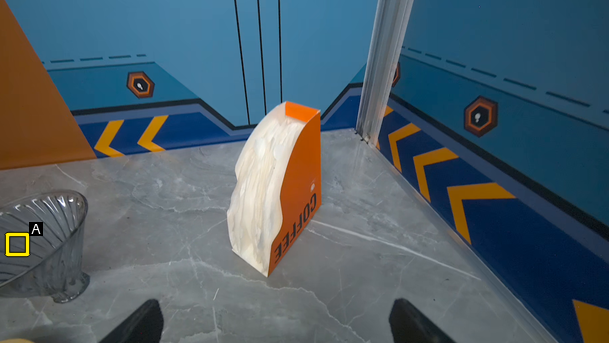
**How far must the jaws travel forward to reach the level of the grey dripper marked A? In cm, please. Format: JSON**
{"result_cm": 11.2}

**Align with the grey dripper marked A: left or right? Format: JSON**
{"result": "left"}

